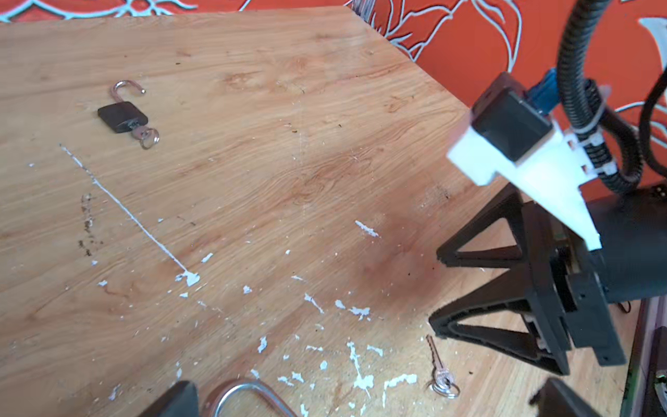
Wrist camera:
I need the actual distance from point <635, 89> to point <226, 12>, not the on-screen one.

65.6cm

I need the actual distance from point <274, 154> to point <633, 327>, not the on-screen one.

47.5cm

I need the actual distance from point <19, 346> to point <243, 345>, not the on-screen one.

13.4cm

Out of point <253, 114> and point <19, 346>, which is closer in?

Point <19, 346>

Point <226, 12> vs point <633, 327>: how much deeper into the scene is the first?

16.6cm

